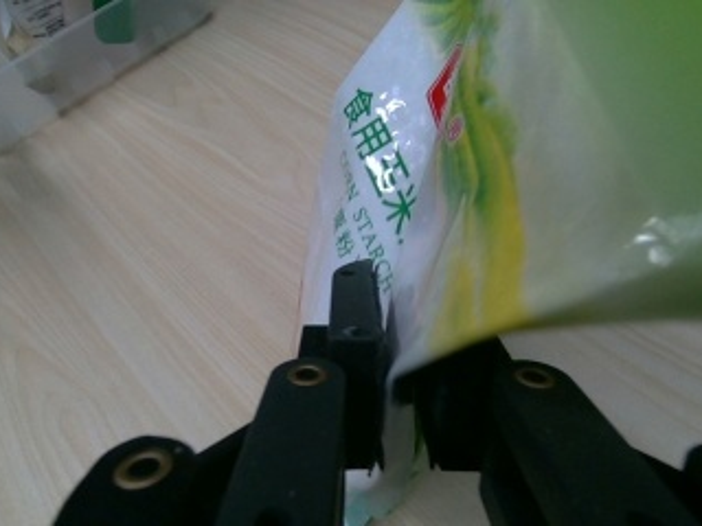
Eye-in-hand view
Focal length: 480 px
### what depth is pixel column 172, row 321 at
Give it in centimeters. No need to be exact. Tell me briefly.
I'd estimate 24 centimetres.

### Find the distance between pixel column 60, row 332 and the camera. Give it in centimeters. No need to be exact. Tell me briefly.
Somewhere near 25 centimetres.

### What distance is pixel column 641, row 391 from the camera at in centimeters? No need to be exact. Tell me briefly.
Around 19 centimetres.

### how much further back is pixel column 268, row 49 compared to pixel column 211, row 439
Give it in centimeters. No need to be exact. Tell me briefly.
Close to 16 centimetres.

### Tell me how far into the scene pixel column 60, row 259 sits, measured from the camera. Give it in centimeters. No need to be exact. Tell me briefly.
Roughly 28 centimetres.

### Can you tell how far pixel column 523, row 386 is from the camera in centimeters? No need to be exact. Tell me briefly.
Approximately 7 centimetres.

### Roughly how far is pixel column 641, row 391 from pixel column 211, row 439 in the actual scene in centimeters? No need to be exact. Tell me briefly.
Straight line: 18 centimetres.

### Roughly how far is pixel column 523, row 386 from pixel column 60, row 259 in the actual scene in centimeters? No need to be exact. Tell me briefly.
I get 29 centimetres.

